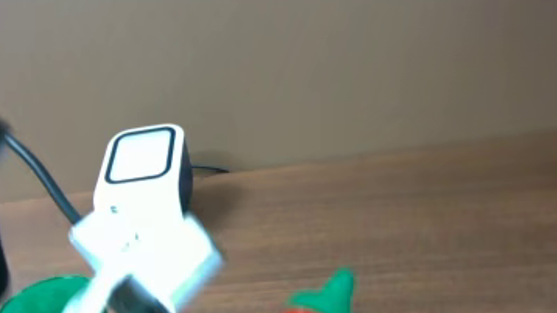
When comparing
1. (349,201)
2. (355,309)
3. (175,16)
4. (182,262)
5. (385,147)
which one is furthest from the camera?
(385,147)

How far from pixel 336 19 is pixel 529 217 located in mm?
280

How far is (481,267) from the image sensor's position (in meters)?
0.40

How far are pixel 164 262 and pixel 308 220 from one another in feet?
1.05

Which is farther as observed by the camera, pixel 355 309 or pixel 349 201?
pixel 349 201

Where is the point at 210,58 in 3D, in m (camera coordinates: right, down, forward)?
(-0.079, -0.113, 0.587)

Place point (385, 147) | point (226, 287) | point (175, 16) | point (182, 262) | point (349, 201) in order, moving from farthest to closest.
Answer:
point (385, 147) > point (175, 16) > point (349, 201) > point (226, 287) > point (182, 262)

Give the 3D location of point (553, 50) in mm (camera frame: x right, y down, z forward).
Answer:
(297, -114, 570)

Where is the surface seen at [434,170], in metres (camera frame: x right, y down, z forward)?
(0.170, 0.016, 0.562)

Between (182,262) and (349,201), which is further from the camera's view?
(349,201)

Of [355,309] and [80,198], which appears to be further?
[80,198]

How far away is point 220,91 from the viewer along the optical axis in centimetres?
60.2

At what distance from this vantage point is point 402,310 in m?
0.37

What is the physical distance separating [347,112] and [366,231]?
18.2 centimetres

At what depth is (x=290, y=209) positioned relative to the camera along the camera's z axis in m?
0.53

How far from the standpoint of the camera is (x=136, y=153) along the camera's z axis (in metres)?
0.53

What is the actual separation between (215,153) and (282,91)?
0.12 meters

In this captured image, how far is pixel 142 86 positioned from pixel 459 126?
38.0 cm

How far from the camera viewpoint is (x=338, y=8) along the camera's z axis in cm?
55.9

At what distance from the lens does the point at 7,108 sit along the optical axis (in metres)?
0.62

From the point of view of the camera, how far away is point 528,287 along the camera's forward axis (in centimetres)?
37.1

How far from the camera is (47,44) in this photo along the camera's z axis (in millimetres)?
586

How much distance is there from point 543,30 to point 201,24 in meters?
0.37
